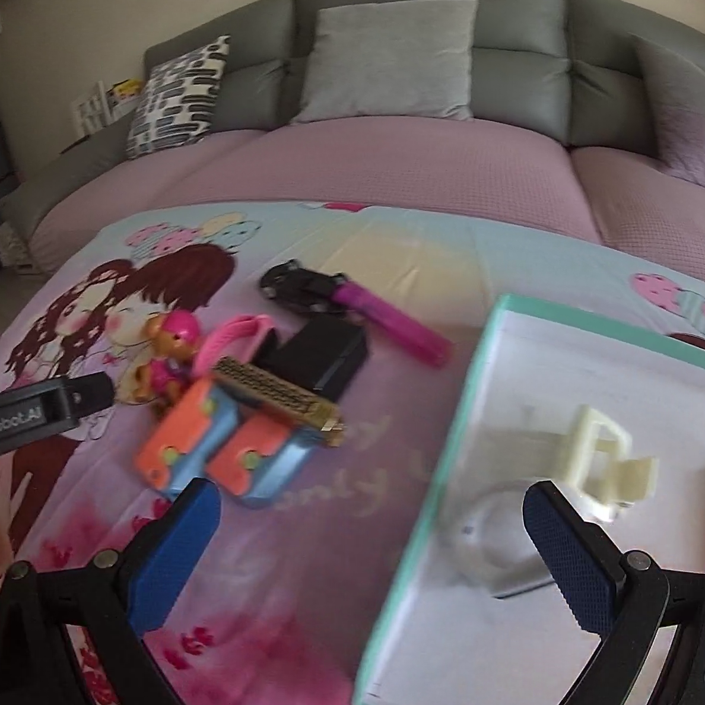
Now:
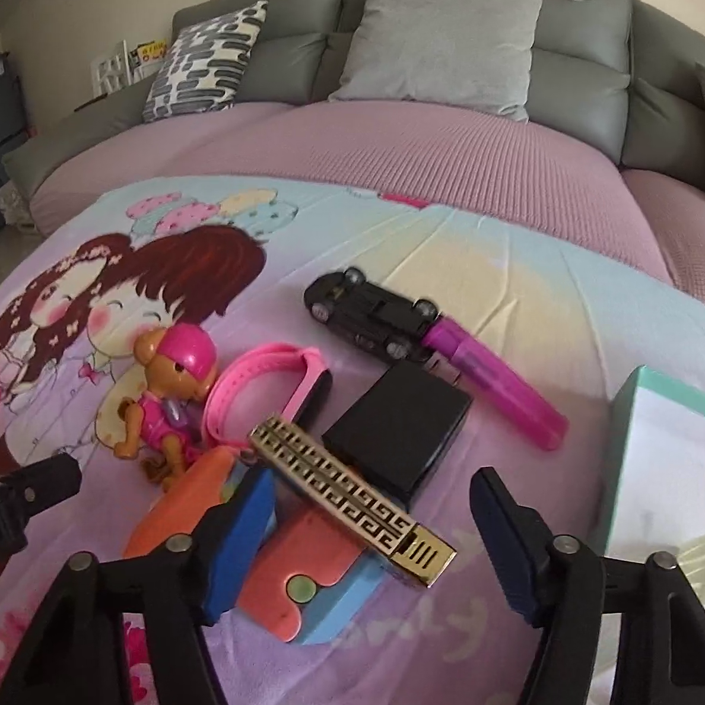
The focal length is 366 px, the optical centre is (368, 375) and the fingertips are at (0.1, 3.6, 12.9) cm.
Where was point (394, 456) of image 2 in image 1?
[307, 368]
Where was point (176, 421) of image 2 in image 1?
[175, 370]
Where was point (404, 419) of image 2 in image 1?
[316, 346]
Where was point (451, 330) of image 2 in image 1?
[352, 289]
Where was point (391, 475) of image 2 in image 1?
[305, 378]
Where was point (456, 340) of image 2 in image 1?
[355, 295]
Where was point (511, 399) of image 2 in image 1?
[399, 331]
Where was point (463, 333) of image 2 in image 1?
[361, 290]
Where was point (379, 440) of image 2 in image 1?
[299, 359]
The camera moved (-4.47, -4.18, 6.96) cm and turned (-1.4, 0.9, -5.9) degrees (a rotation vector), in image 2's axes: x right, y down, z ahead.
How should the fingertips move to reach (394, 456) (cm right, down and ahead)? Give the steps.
In image 1: (307, 368)
Lens distortion: small
Without the rotation = (307, 368) rotated by (1.4, -0.9, 5.9) degrees = (303, 352)
Parallax in y = 352 - 456 = -104 px
Pixels from centre = 352 - 375 = -23 px
Depth = (focal length * move down - pixels from centre * move ahead) / parallax = (366 * (-4.18) - (-23) * 6.96) / (-104) = (-1529.88 - (-160.08)) / (-104) = -1369.8 / (-104) = 13.2 cm
Right of the camera = (x - centre x) * depth / focal length = (394 - 368) * 13.2 / 366 = 0.9 cm
Down from the camera = (y - centre y) * depth / focal length = (456 - 375) * 13.2 / 366 = 2.9 cm
From the fingertips = (right, down, depth) - fingertips = (0.9, 2.9, 13.2) - (0.1, 3.6, 12.9) = (0.8, -0.7, 0.3) cm
Between the fingers? yes
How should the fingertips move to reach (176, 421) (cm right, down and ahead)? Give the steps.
In image 1: (175, 370)
Lens distortion: too large to triangulate
Depth: about 14.4 cm
Right of the camera: about -8.4 cm
Down from the camera: about 2.0 cm
From the fingertips = (right, down, depth) - fingertips = (-8.4, 2.0, 14.4) - (0.1, 3.6, 12.9) = (-8.5, -1.6, 1.5) cm
Between the fingers? no
